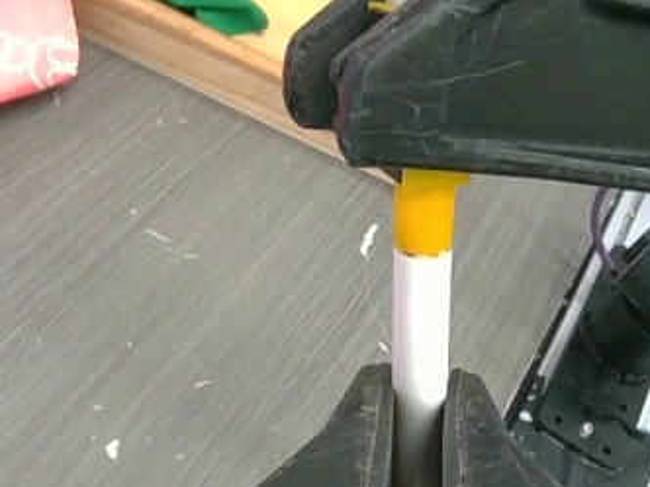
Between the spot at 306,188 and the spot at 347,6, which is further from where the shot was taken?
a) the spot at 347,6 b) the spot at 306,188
b)

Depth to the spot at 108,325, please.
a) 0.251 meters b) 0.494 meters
b)

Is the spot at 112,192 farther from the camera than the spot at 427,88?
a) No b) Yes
b)

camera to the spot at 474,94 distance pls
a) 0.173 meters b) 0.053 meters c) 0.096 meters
c)

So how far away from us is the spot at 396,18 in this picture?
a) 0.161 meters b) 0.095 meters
b)

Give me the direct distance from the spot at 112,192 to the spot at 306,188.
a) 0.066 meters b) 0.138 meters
b)

